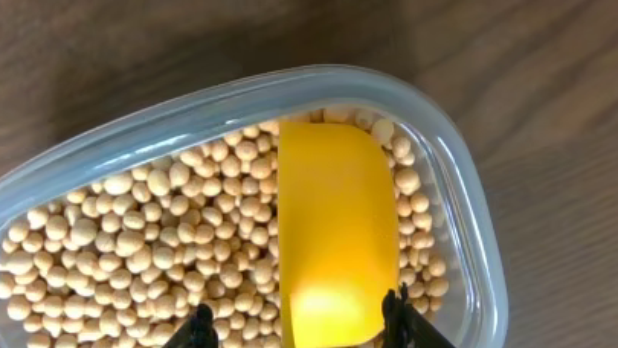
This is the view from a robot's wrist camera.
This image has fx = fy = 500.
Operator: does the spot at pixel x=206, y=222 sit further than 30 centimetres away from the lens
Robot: no
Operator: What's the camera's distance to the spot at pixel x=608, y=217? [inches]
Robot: around 8.9 inches
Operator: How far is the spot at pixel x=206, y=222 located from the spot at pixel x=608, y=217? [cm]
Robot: around 18.2 centimetres
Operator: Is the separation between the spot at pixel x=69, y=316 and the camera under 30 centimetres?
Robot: yes
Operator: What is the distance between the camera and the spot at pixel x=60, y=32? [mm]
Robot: around 185 millimetres
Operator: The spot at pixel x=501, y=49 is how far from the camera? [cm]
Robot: around 20.1 centimetres
